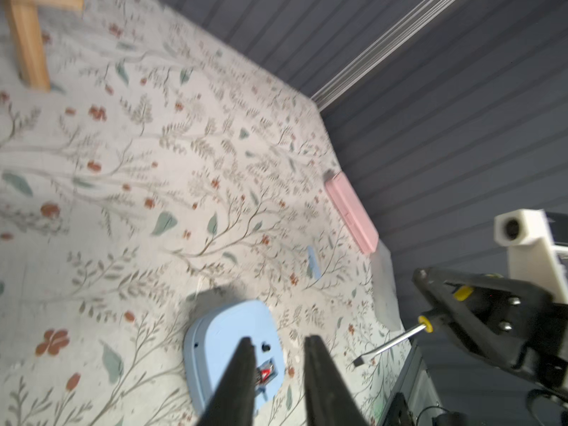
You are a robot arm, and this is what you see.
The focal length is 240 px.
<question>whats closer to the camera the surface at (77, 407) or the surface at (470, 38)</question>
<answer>The surface at (77, 407)</answer>
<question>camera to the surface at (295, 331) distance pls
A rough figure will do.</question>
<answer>0.33 m</answer>
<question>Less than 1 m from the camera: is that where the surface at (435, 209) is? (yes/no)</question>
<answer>Yes</answer>
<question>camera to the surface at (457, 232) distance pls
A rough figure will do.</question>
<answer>0.59 m</answer>
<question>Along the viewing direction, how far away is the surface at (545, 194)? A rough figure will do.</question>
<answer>0.50 m</answer>
